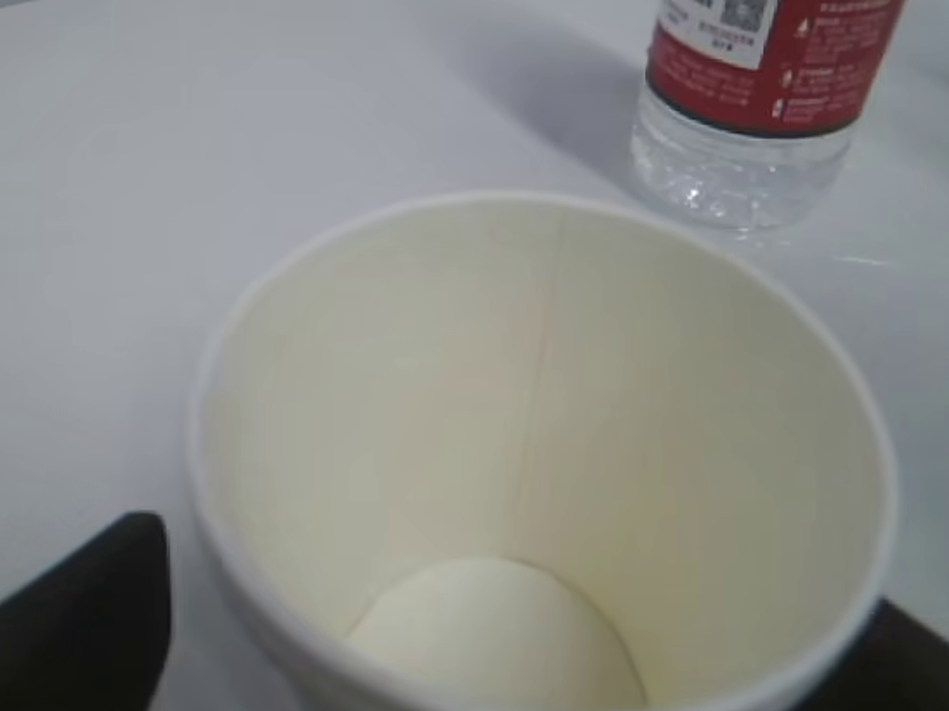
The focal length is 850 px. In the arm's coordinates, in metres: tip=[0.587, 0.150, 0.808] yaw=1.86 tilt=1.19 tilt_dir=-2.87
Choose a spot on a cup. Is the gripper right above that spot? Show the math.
Cup: at (491, 614)
Where the gripper would land: (448, 706)
Error right in the picture ≈ 0.008 m
Error up in the picture ≈ 0.017 m
Picture right, in the arm's axes = (cos(yaw), sin(yaw)) = (cos(1.86), sin(1.86)) = (-0.285, 0.958)
Picture up, in the arm's axes = (-sin(yaw), cos(yaw)) = (-0.958, -0.285)
Move = error right · picture right + error up · picture up = 0.008 · (-0.285, 0.958) + 0.017 · (-0.958, -0.285) = (-0.019, 0.003) m
Target = tip + move = (0.587, 0.150) + (-0.019, 0.003) = (0.568, 0.153) m
Length of the move = √((-0.019)² + 0.003²) = 0.019 m
Lined up (within 0.02 m)? 0.019 < 0.02, so yes
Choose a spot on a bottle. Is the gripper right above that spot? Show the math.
Bottle: at (774, 33)
Where the gripper would land: (448, 706)
Error right in the picture ≈ 0.079 m
Error up in the picture ≈ 0.149 m
Picture right, in the arm's axes = (cos(yaw), sin(yaw)) = (cos(1.86), sin(1.86)) = (-0.285, 0.958)
Picture up, in the arm's axes = (-sin(yaw), cos(yaw)) = (-0.958, -0.285)
Move = error right · picture right + error up · picture up = 0.079 · (-0.285, 0.958) + 0.149 · (-0.958, -0.285) = (-0.165, 0.033) m
Target = tip + move = (0.587, 0.150) + (-0.165, 0.033) = (0.422, 0.183) m
Length of the move = √((-0.165)² + 0.033²) = 0.168 m
Lined up (within 0.02 m)? 0.168 ≥ 0.02, so no
